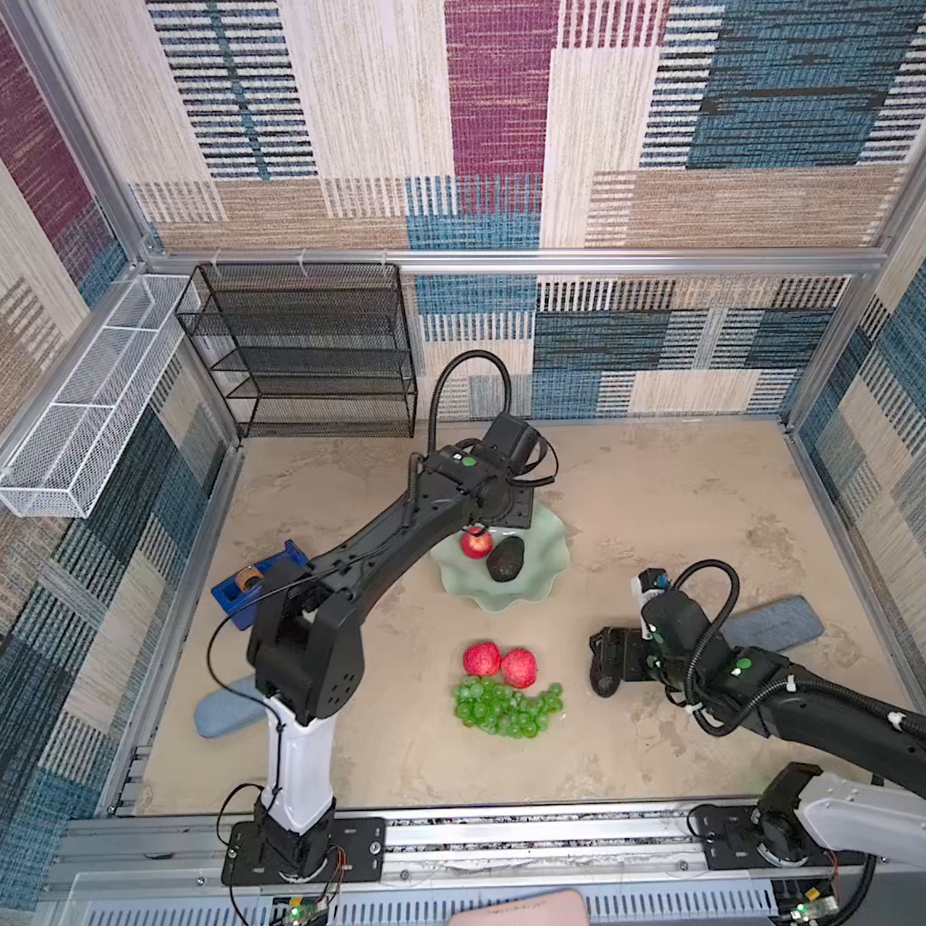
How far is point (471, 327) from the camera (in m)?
1.101
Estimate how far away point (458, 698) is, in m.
0.842
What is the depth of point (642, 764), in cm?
81.8
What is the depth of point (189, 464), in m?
1.100
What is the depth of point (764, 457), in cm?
118.1
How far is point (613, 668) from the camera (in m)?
0.786
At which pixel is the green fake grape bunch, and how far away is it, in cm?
(488, 703), 82.7 cm
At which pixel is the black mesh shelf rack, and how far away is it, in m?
(298, 349), 1.131 m
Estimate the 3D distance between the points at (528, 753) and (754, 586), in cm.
47.4
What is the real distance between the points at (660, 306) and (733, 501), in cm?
39.1
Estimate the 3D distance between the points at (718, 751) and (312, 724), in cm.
58.5
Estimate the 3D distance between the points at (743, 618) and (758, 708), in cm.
36.1
